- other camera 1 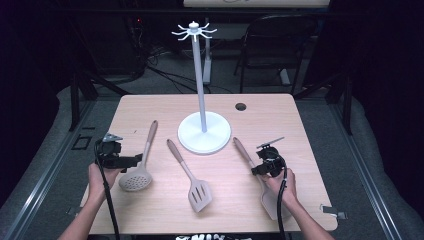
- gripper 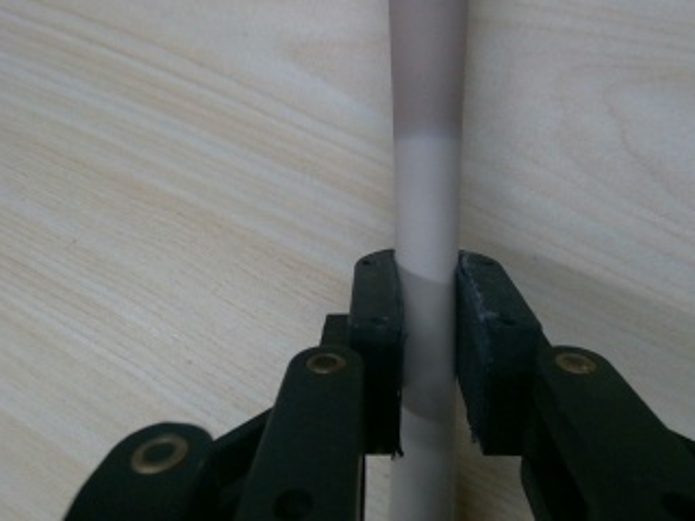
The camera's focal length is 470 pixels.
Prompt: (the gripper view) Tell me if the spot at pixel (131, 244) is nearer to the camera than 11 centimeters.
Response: no

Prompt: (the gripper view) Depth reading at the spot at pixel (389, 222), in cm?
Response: 12.4 centimeters

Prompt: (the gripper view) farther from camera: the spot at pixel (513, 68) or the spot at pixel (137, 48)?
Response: the spot at pixel (137, 48)

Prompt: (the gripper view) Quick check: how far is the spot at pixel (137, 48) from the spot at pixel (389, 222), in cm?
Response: 10.0 centimeters

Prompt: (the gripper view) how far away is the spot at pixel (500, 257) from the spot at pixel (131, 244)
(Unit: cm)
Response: 10.6 centimeters

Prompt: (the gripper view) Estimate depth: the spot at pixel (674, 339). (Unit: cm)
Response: 10.2 centimeters

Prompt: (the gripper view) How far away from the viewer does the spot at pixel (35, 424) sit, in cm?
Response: 14.6 centimeters

